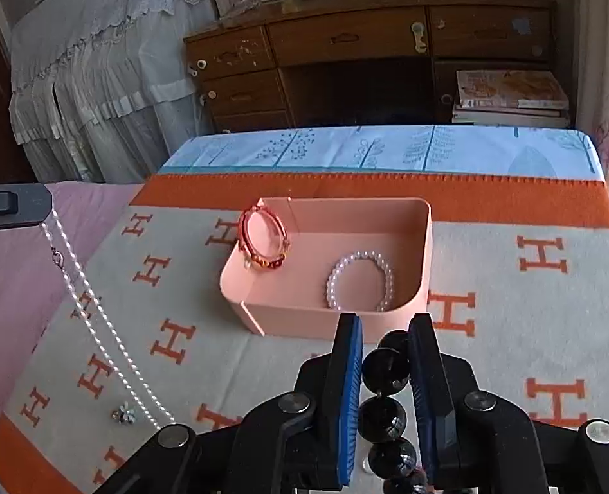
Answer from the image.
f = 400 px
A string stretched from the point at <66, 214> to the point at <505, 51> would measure 127 centimeters.
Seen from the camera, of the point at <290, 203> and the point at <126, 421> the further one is the point at <290, 203>.
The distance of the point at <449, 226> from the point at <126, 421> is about 37 centimeters.
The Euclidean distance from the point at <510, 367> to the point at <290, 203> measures 26 centimeters.
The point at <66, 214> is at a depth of 94 centimeters.
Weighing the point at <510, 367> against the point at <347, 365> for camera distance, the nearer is the point at <347, 365>.
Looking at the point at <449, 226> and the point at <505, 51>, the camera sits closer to the point at <449, 226>.
